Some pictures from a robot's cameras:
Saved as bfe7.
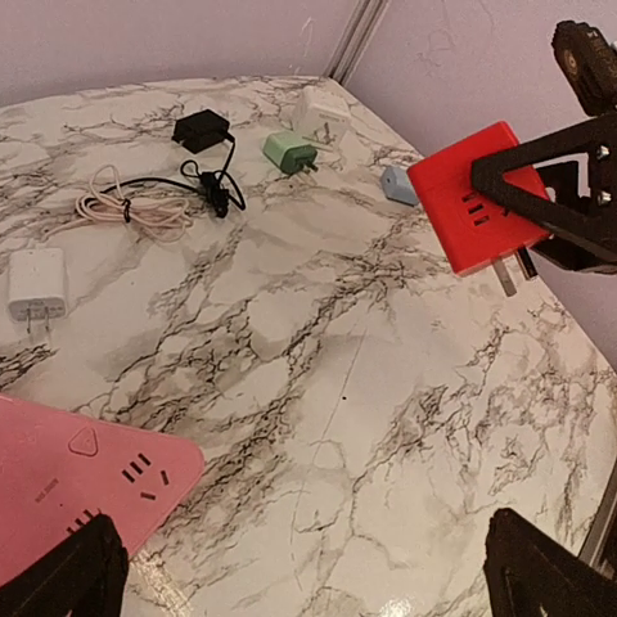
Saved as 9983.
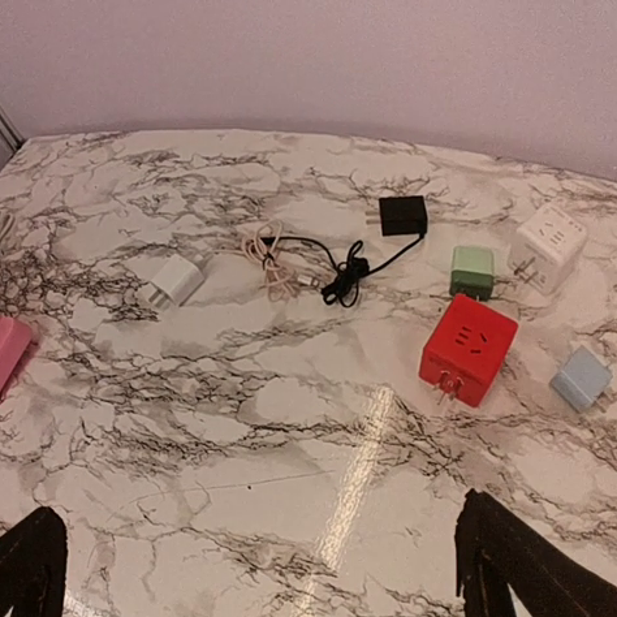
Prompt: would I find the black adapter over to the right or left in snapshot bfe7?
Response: Left.

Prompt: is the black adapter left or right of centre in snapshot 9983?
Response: Right.

